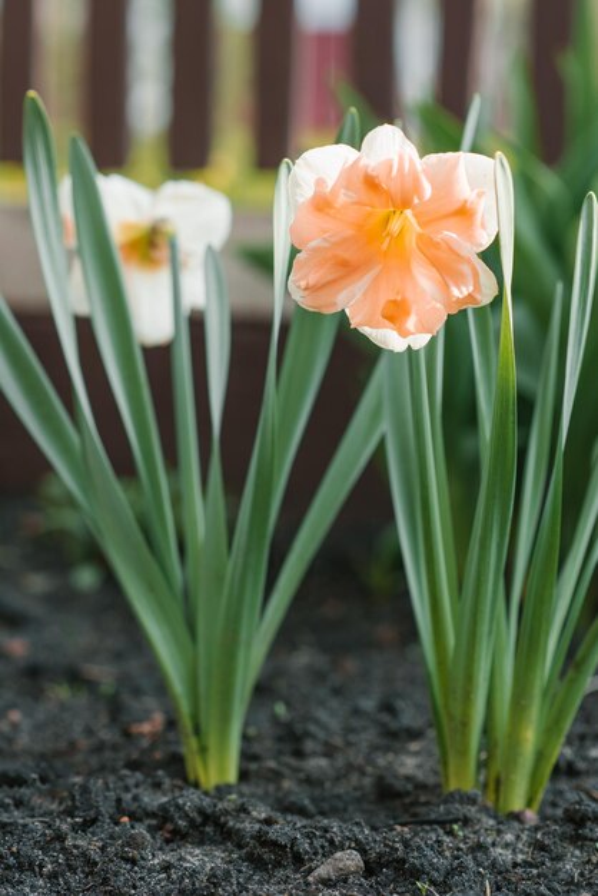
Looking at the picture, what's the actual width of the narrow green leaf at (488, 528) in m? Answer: approximately 0.016 m
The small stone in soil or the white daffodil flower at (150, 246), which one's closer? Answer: the small stone in soil
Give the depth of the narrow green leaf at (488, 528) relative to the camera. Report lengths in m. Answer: approximately 0.847 m
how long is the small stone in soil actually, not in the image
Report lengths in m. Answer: approximately 0.026 m
